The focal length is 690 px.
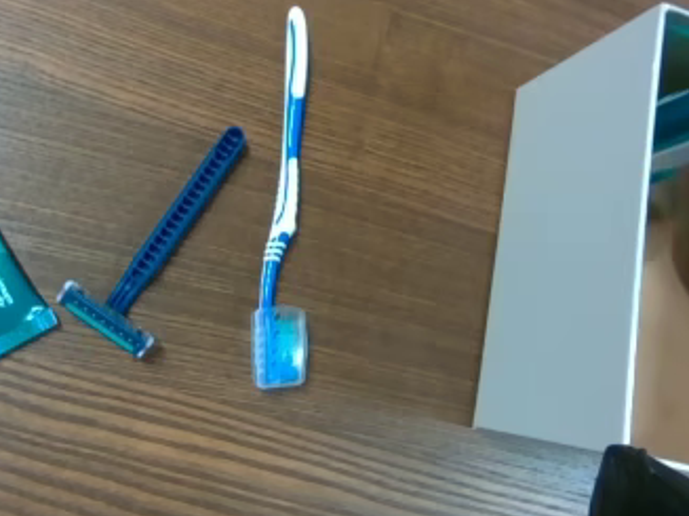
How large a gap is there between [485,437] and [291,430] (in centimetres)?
10.0

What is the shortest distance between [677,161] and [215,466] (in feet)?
0.838

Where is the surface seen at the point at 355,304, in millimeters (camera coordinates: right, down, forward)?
(4, 22, 335)

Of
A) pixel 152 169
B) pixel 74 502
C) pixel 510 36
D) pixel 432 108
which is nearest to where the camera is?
pixel 74 502

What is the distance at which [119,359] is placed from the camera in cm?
29.2

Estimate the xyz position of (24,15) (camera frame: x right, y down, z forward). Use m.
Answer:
(-0.147, -0.112, 0.297)

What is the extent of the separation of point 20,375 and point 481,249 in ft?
0.759

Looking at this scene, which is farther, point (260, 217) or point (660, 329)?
point (660, 329)

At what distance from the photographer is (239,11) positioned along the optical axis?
0.335 metres

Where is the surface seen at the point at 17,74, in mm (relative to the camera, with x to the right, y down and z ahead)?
(-148, -83, 292)

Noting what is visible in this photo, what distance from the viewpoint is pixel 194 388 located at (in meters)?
0.303

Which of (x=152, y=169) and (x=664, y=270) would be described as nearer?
(x=152, y=169)

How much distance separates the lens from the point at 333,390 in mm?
325

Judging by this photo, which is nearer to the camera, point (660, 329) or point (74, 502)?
point (74, 502)

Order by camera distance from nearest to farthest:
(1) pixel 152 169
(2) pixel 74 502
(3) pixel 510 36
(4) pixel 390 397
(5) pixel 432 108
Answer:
(2) pixel 74 502 → (1) pixel 152 169 → (4) pixel 390 397 → (5) pixel 432 108 → (3) pixel 510 36

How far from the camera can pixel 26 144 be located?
29.0 cm

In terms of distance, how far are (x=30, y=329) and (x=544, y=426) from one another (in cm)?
22.1

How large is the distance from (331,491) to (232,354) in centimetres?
7.8

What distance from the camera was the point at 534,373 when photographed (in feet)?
1.037

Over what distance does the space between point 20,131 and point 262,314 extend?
13.7cm

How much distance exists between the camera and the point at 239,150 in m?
0.317

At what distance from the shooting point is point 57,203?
0.291 m

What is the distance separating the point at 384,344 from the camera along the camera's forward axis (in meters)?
0.338
